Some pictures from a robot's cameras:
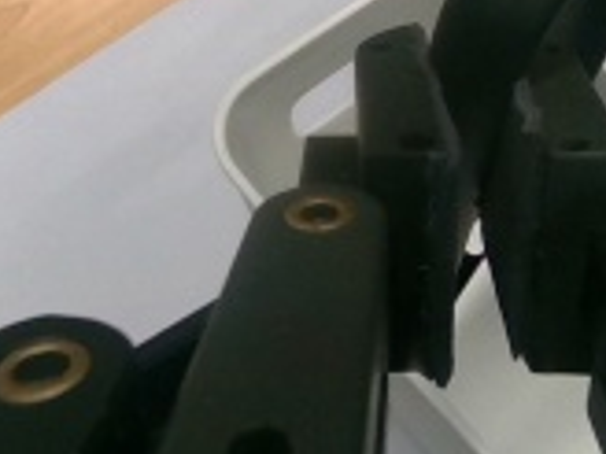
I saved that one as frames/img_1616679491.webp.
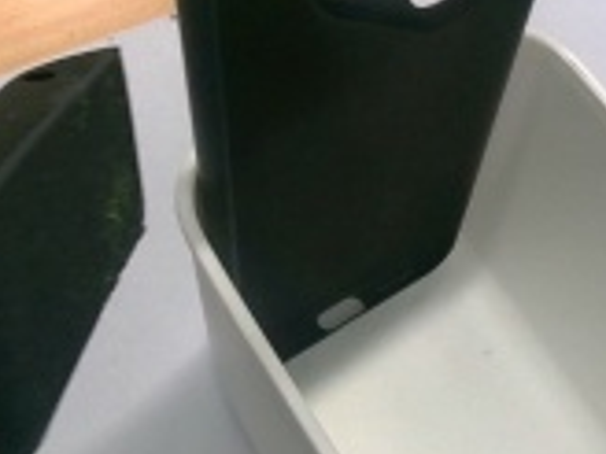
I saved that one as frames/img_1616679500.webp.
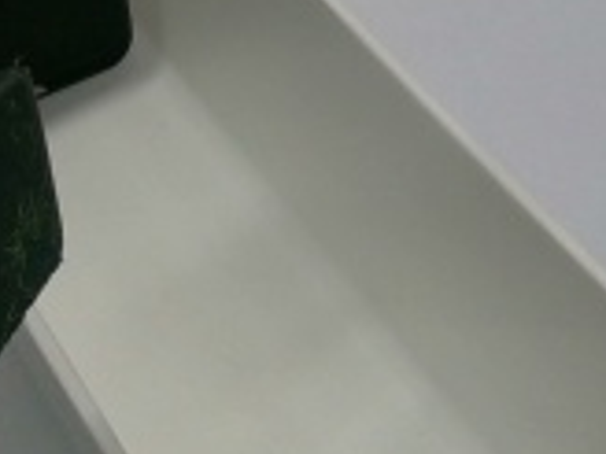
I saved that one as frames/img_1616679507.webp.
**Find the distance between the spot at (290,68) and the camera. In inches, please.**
Maybe 8.5 inches.

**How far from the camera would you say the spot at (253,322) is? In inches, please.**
Roughly 9.6 inches from the viewpoint.

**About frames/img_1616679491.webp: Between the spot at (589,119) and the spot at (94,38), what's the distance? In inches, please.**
It's about 12.2 inches.

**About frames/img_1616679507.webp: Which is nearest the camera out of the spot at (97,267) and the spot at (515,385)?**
The spot at (515,385) is the nearer one.

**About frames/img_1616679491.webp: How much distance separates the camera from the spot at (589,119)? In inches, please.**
Depth: 3.5 inches.

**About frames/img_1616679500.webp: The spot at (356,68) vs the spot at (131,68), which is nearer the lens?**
It looks like the spot at (356,68) is nearer.

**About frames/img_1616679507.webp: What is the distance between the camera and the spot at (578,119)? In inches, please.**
Approximately 11.9 inches.

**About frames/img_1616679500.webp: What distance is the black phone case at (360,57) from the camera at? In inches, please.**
Somewhere near 6.0 inches.

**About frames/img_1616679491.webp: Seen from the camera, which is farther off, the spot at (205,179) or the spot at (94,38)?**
The spot at (94,38) is more distant.

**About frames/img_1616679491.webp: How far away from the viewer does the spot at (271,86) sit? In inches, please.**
Around 8.6 inches.

